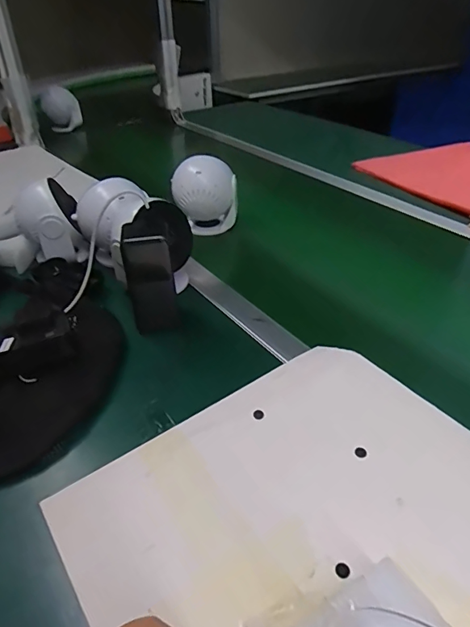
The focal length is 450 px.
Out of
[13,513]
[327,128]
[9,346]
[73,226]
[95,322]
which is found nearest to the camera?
[13,513]

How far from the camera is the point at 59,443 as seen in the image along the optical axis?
0.43 meters

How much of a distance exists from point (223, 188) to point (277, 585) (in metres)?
0.58

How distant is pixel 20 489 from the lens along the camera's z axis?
1.289ft

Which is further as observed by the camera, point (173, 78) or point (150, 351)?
point (173, 78)

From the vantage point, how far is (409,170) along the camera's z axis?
3.273 feet

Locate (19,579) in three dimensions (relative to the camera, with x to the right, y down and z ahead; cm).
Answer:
(-15.9, 19.5, 33.3)

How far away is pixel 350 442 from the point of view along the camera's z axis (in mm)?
420

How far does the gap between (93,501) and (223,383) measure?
0.742ft

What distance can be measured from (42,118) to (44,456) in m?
1.27

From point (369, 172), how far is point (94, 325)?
73.4 centimetres

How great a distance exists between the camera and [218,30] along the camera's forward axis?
188.1cm

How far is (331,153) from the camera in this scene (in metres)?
1.35

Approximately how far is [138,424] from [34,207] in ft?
1.43

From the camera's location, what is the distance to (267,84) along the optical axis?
2.15 metres

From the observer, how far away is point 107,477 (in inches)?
15.81

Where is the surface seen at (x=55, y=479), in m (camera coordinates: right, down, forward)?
(-0.159, 0.147, 0.402)

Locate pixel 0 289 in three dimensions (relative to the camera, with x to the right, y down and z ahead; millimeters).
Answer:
(-325, -33, 626)

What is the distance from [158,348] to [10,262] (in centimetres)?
30.6

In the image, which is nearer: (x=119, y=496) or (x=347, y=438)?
(x=119, y=496)

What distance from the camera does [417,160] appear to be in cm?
103.4

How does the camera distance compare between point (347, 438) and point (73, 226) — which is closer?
point (347, 438)

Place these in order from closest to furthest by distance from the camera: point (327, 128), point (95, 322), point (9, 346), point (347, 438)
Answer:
point (347, 438)
point (9, 346)
point (95, 322)
point (327, 128)
